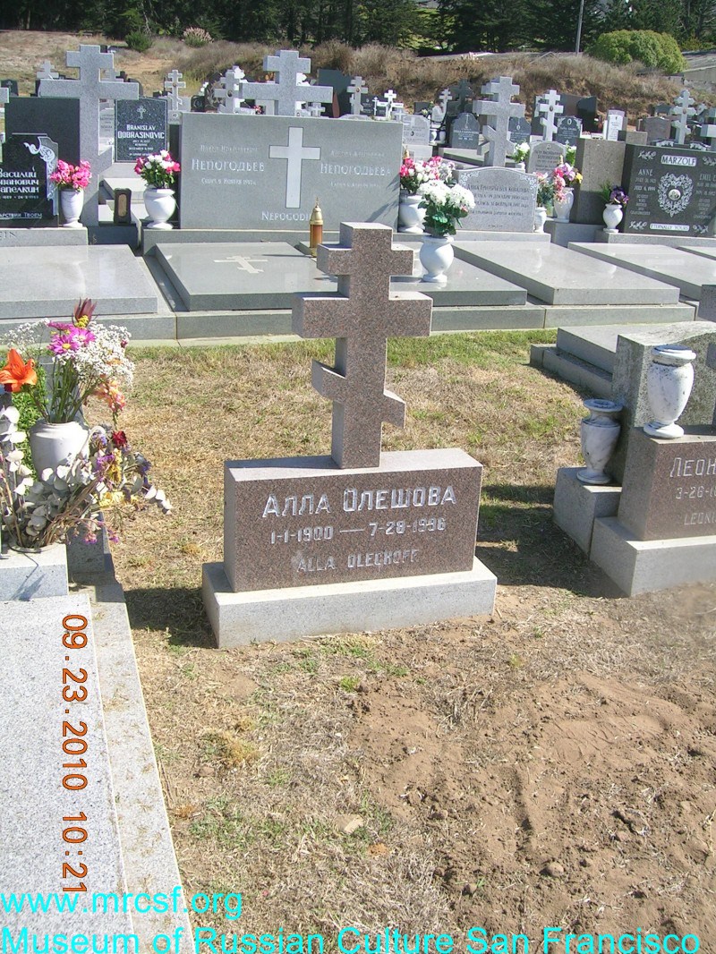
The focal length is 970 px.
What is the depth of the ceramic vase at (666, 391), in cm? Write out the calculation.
Opposite edges: (672, 344), (665, 439)
Physical size ~ 30.2 cm
Size in the image = sqrt((672 - 665)**2 + (439 - 344)**2) = 95 px
Depth = focal length * physical size / size in the image = 970 * 30.2 / 95 = 308.4 cm
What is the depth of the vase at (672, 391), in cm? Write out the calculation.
Opposite edges: (673, 344), (664, 439)
Physical size ~ 30.3 cm
Size in the image = sqrt((673 - 664)**2 + (439 - 344)**2) = 95 px
Depth = focal length * physical size / size in the image = 970 * 30.3 / 95 = 309.4 cm
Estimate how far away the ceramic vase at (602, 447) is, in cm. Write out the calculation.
Opposite edges: (603, 399), (593, 485)
Physical size ~ 30.9 cm
Size in the image = sqrt((603 - 593)**2 + (485 - 399)**2) = 87 px
Depth = focal length * physical size / size in the image = 970 * 30.9 / 87 = 344.5 cm
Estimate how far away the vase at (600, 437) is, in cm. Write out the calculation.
Opposite edges: (604, 399), (592, 485)
Physical size ~ 30.8 cm
Size in the image = sqrt((604 - 592)**2 + (485 - 399)**2) = 87 px
Depth = focal length * physical size / size in the image = 970 * 30.8 / 87 = 343.4 cm
